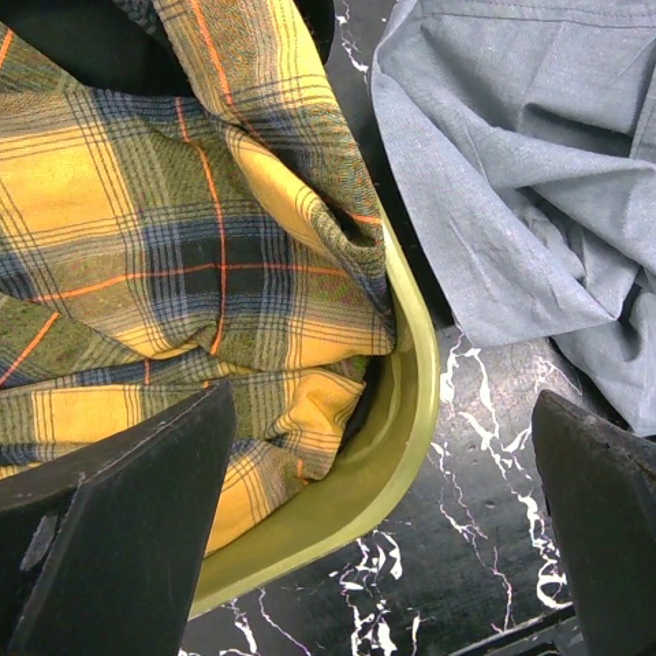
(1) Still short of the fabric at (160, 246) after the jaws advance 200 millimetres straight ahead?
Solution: Nope
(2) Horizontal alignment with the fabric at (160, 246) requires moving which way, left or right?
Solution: Left
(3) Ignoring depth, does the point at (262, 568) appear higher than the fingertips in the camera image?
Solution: Nope
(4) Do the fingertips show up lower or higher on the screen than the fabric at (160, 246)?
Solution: Lower
